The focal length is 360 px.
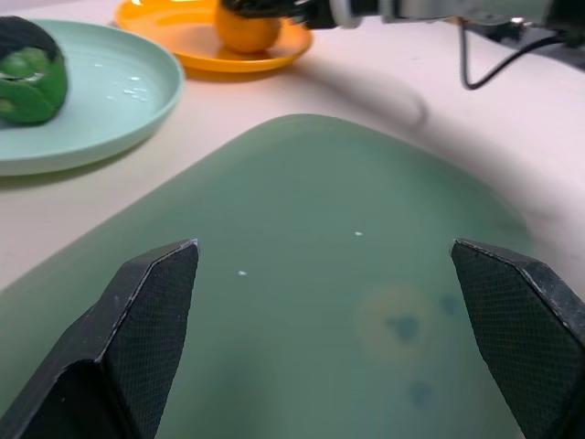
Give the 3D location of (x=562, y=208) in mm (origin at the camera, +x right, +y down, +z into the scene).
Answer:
(206, -9, 271)

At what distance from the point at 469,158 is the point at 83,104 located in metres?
0.303

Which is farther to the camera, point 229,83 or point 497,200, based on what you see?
point 229,83

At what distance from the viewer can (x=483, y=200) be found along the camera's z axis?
25.8 cm

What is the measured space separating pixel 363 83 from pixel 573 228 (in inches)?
8.87

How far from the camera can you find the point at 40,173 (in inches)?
8.20

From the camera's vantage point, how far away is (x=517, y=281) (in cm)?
7.2

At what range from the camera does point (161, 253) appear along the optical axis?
0.267 feet

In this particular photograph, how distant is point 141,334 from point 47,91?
0.225 m

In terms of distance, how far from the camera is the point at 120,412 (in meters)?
0.060

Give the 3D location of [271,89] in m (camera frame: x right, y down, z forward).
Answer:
(-0.019, -0.120, 0.328)

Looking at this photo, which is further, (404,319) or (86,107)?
(86,107)

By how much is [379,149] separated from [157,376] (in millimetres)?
246

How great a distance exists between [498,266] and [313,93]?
0.287m

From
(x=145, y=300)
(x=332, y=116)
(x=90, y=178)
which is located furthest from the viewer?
(x=332, y=116)

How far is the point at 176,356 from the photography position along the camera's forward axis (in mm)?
82

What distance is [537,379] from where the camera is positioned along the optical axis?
0.067 m

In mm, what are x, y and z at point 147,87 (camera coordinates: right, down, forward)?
(-116, -107, 285)

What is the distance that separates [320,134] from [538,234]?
0.170 m

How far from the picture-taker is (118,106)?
26.3 centimetres

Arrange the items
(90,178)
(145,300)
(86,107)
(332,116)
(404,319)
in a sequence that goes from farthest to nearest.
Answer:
(332,116)
(86,107)
(90,178)
(404,319)
(145,300)

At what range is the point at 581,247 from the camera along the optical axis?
0.242m

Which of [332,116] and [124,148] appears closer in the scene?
[124,148]
